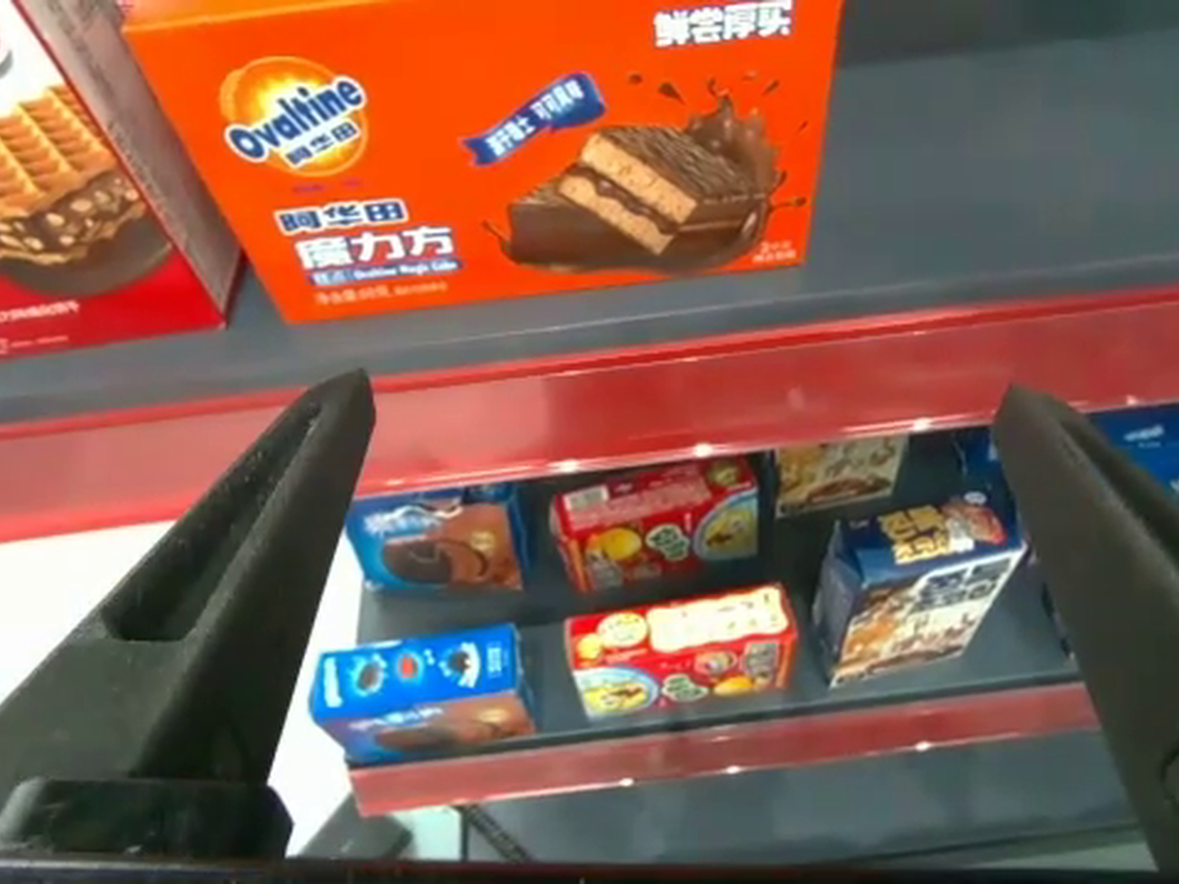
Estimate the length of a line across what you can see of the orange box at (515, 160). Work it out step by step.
True size: about 17.2 cm
Edge pixels: (195, 160), (819, 160)
Size in pixels = 819 - 195 = 624 px
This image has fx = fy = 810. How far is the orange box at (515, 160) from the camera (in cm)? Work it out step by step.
Distance = focal length * true size / size in pixels = 810 * 17.2 / 624 = 22.3 cm
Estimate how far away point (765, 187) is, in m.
0.237
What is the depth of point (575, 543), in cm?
62.1
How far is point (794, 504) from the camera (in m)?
0.650
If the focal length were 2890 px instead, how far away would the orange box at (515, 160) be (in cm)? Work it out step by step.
Distance = focal length * true size / size in pixels = 2890 * 17.2 / 624 = 79.7 cm
